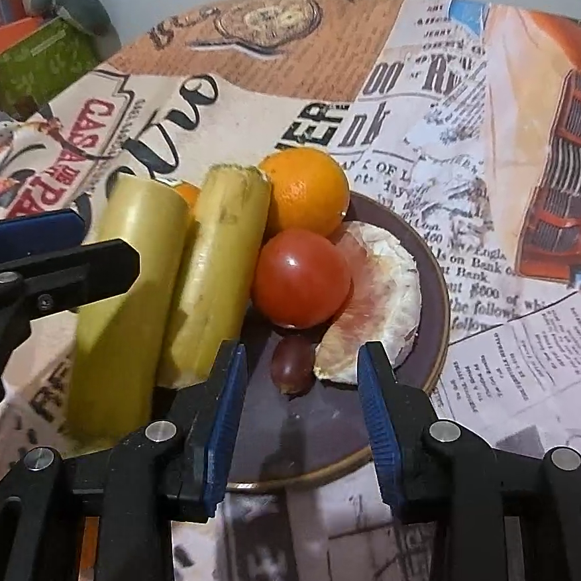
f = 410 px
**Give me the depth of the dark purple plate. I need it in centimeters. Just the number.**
16

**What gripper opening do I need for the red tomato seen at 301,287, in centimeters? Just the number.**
4

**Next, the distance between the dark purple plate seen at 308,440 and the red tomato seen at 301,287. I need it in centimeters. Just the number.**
7

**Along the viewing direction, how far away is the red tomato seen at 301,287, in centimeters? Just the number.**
18

